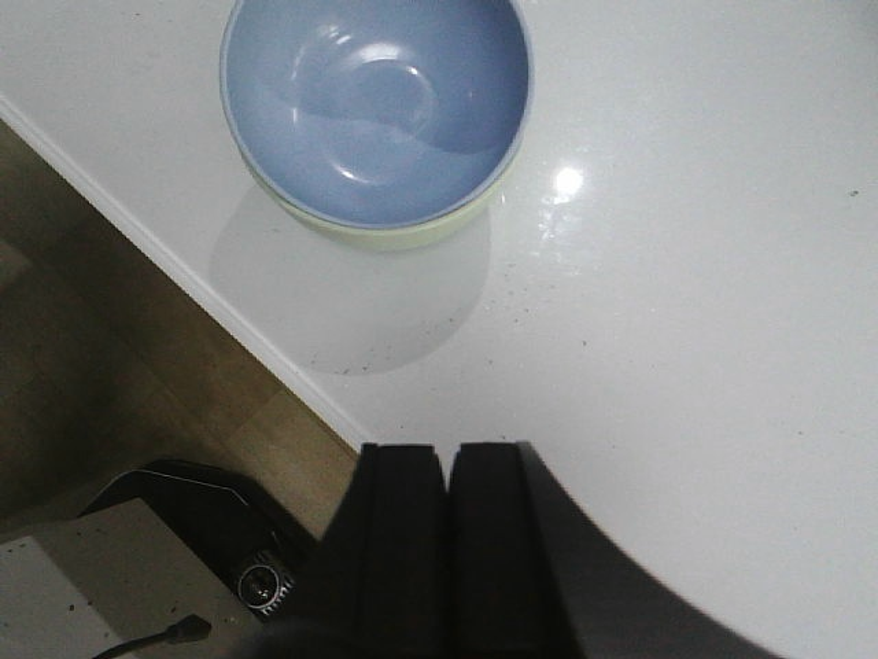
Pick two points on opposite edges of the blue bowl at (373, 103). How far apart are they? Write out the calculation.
Actual span ≈ 12.7 cm
Edges: (228, 118), (521, 118)
Span in pixels = 521 - 228 = 293 px
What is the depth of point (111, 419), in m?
1.11
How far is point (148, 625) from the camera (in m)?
0.66
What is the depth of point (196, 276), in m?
0.34
